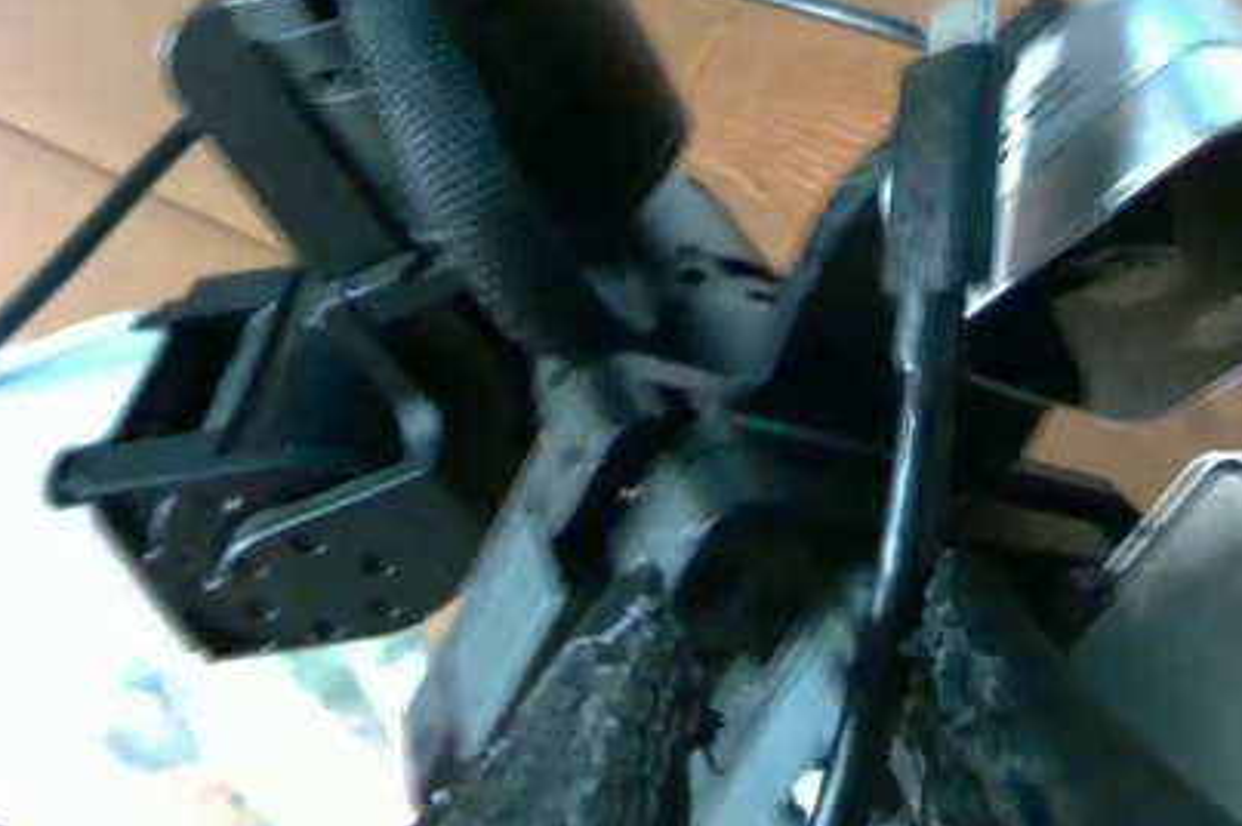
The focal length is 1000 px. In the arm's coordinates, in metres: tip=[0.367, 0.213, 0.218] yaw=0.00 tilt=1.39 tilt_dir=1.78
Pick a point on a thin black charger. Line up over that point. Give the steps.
Thin black charger: at (901, 488)
Going straight down, the gripper lands at: (858, 681)
Offset right in the image ≈ 0.019 m
Offset up in the image ≈ 0.007 m
Image right, in the arm's axes = (cos(yaw), sin(yaw)) = (cos(0.00), sin(0.00)) = (1.000, 0.000)
Image up, in the arm's axes = (-sin(yaw), cos(yaw)) = (0.000, 1.000)
Move = offset right · image right + offset up · image up = 0.019 · (1.000, 0.000) + 0.007 · (0.000, 1.000) = (0.019, 0.007) m
Goal = tip + move = (0.367, 0.213) + (0.019, 0.007) = (0.386, 0.220) m
Length of the move = √(0.019² + 0.007²) = 0.02025 m
Lined up already (within 0.02 m)? 0.02025 ≥ 0.02, so no
